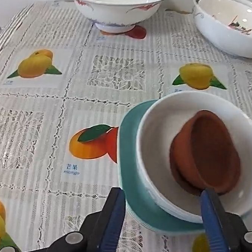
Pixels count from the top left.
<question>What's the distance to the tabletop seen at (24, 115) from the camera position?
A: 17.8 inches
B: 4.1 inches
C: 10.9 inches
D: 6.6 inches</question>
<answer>C</answer>
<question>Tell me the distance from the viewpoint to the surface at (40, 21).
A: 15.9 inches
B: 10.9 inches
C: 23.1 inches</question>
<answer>A</answer>
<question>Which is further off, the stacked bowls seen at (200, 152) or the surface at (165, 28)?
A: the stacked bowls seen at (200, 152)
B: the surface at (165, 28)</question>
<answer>B</answer>
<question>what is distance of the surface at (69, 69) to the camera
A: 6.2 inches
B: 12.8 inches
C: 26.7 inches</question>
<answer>B</answer>
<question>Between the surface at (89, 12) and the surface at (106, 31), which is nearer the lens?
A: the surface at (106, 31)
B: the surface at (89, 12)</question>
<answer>B</answer>
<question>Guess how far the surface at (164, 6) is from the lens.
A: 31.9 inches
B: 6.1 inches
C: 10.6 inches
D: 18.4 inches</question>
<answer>D</answer>
